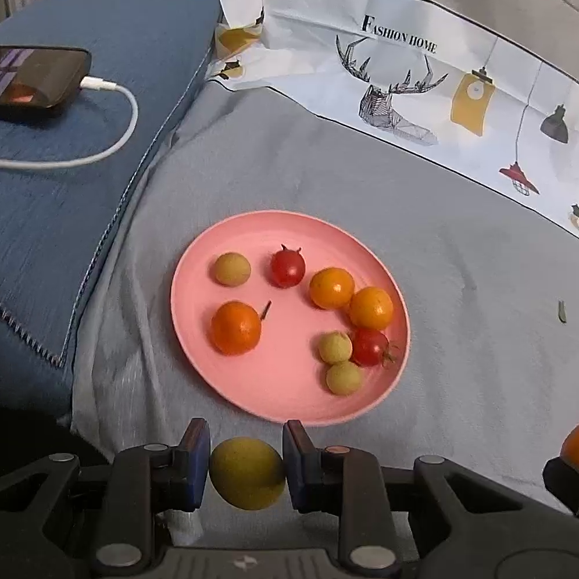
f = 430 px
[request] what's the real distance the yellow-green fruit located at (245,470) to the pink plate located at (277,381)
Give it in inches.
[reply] 7.7 inches.
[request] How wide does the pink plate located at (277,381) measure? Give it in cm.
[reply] 19.6 centimetres.
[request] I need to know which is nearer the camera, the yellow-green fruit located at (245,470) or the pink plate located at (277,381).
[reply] The yellow-green fruit.
